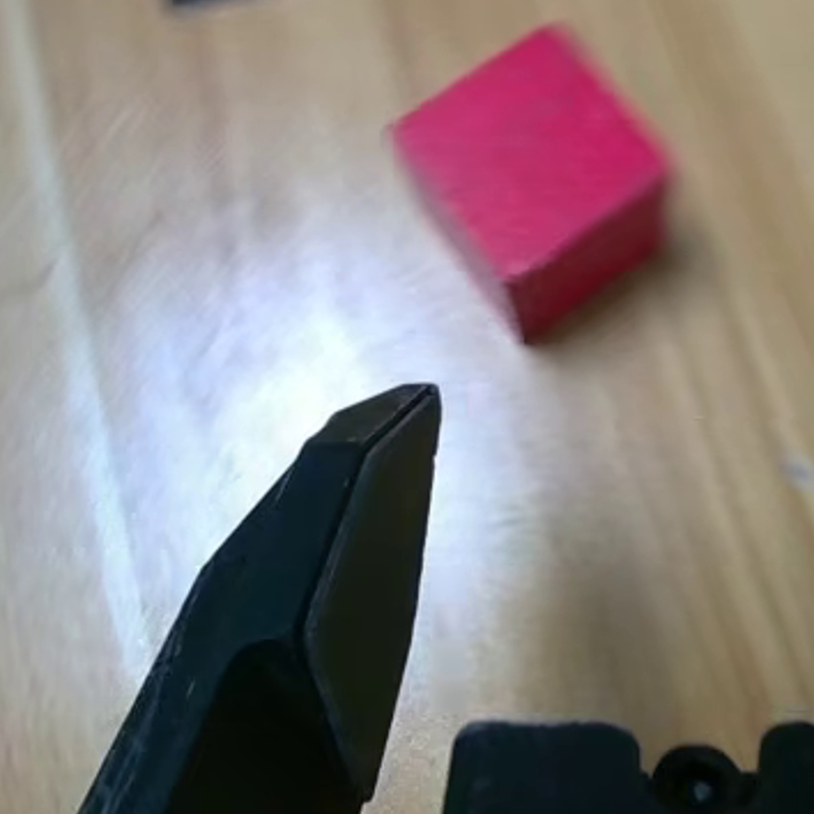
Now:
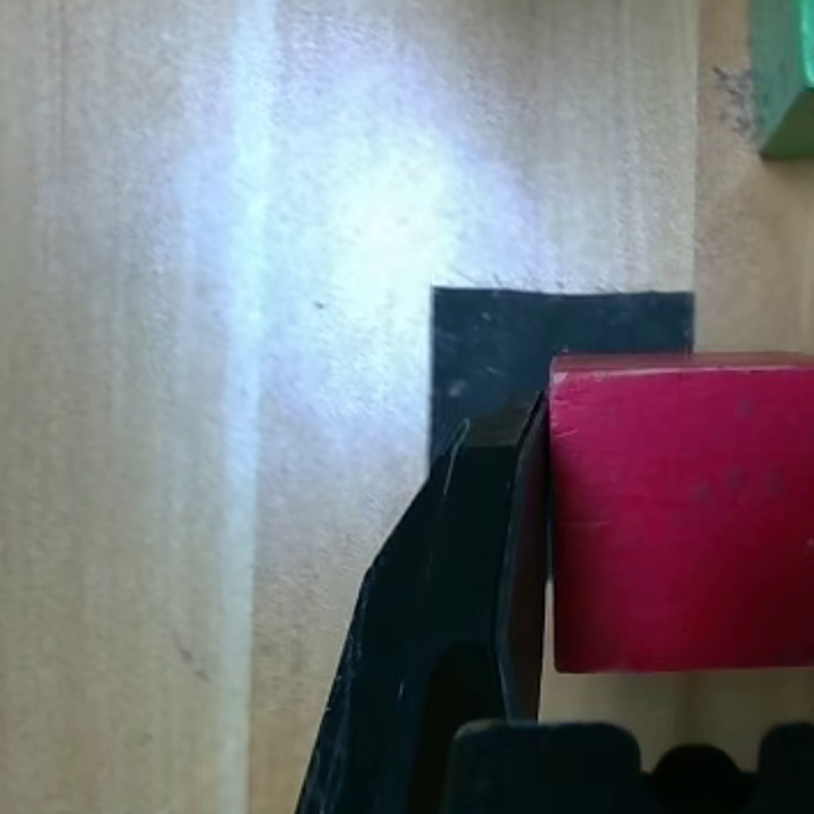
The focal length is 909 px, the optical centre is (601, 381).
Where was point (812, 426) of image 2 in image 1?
out of view
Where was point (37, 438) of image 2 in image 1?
out of view
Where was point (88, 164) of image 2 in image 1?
out of view
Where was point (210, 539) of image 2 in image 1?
out of view
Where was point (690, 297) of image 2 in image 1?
out of view
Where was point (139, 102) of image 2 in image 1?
out of view
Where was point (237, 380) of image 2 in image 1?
out of view
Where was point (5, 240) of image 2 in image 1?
out of view
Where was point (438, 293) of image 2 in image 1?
out of view
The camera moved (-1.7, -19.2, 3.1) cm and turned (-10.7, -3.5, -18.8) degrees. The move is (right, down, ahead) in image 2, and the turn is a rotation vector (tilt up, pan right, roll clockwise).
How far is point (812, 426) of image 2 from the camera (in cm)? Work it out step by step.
In image 1: out of view, so can't triangulate
Depth by eye ≈ 11.4 cm
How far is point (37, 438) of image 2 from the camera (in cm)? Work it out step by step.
In image 1: out of view, so can't triangulate
Depth by eye ≈ 16.0 cm
